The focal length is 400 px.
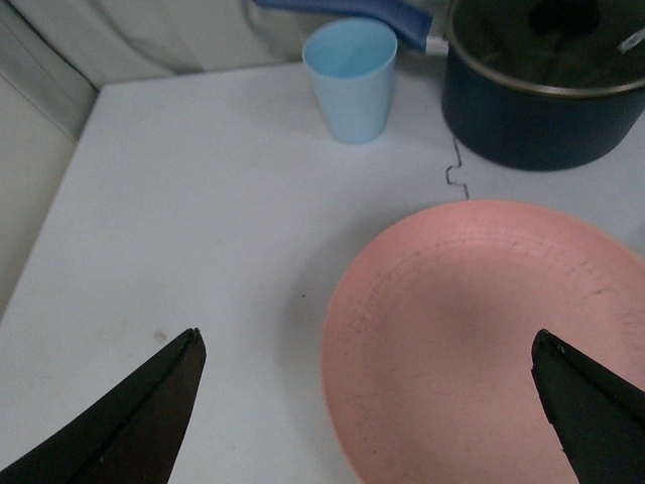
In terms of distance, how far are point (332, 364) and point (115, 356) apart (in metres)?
0.178

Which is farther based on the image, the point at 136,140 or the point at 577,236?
the point at 136,140

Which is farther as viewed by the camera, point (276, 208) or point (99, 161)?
point (99, 161)

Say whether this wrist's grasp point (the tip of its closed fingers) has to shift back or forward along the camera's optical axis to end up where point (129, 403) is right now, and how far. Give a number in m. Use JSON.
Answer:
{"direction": "back", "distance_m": 0.030}

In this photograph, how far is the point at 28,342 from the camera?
0.334m

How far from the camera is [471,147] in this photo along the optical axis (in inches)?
13.97

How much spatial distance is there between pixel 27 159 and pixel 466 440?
0.458 metres

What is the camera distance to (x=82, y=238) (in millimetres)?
378

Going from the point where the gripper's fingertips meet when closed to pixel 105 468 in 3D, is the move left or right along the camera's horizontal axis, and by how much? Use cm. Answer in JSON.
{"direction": "left", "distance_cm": 4.4}

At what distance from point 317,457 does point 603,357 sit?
0.197 m

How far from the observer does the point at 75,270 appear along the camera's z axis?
362 millimetres

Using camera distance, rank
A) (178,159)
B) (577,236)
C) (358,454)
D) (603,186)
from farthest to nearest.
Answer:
(178,159), (603,186), (577,236), (358,454)

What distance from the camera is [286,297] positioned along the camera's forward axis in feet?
1.044

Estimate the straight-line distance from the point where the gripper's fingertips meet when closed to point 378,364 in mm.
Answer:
185

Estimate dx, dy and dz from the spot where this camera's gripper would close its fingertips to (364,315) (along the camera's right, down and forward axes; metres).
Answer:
(0.021, 0.027, 0.187)

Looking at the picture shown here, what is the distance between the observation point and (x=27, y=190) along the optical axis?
0.394 m

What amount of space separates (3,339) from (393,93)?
1.379 ft

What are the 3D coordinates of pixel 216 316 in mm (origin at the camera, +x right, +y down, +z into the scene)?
(-85, 54, 320)

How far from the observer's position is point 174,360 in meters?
0.084

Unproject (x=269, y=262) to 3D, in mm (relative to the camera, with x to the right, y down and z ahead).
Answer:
(-44, 12, 336)

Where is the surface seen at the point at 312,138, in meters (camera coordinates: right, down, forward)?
(-0.009, -0.107, 0.393)

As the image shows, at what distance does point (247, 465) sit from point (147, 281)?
0.173m

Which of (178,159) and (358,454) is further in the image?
(178,159)

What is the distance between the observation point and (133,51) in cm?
42.9

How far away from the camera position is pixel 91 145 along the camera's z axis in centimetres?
43.6

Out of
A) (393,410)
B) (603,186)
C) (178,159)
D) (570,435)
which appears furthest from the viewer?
(178,159)

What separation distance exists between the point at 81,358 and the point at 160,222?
0.433 feet
